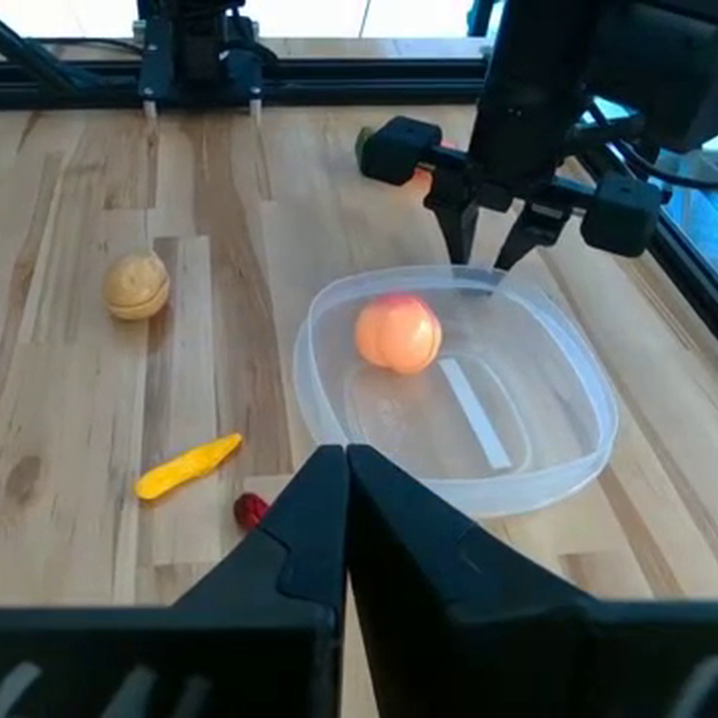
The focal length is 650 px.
In this shot, the vertical image direction of the tan potato at x=140, y=284 with respect to the tupperware at x=541, y=443 is up.
For the pink-orange fruit at x=397, y=332 to get to the tan potato at x=140, y=284, it must be dragged across the image to the left.
If the tupperware at x=541, y=443 were picked up and set down at the tan potato at x=140, y=284, it would have traveled across the image to the left.
The way the pink-orange fruit at x=397, y=332 must go, vertically in the frame, to land at the tupperware at x=541, y=443 is down.
